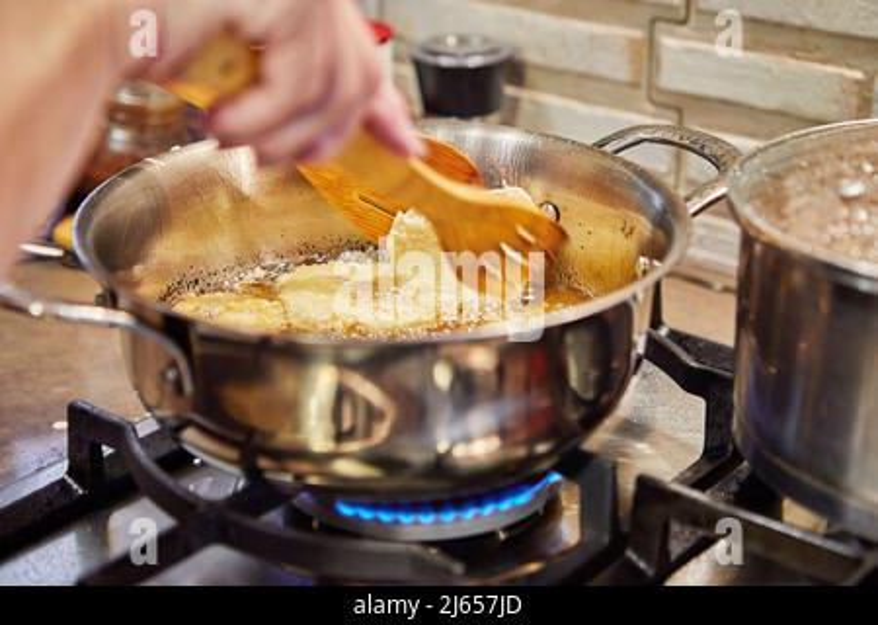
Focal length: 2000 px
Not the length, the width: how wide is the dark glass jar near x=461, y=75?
The true width of the dark glass jar near x=461, y=75 is 5.1 cm.
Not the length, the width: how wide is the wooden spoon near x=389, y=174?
The true width of the wooden spoon near x=389, y=174 is 4.9 cm.
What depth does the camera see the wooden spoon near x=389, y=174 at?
In camera coordinates, the wooden spoon near x=389, y=174 has a depth of 85.6 cm.
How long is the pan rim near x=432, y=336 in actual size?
The longest side of the pan rim near x=432, y=336 is approximately 24.4 cm.
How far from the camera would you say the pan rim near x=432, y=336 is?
In this image, the depth of the pan rim near x=432, y=336 is roughly 79.4 cm.
